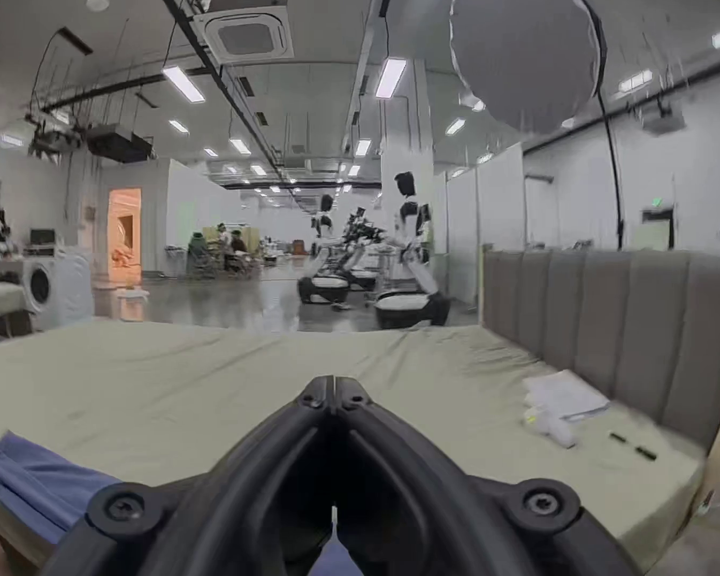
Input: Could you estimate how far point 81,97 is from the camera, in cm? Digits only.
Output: 317.7
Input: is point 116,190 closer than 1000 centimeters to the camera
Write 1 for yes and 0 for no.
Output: 1
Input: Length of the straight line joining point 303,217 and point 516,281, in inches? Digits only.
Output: 324.3
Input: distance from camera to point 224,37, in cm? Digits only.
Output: 242.8
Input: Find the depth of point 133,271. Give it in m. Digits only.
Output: 6.757
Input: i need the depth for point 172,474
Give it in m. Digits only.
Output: 0.366
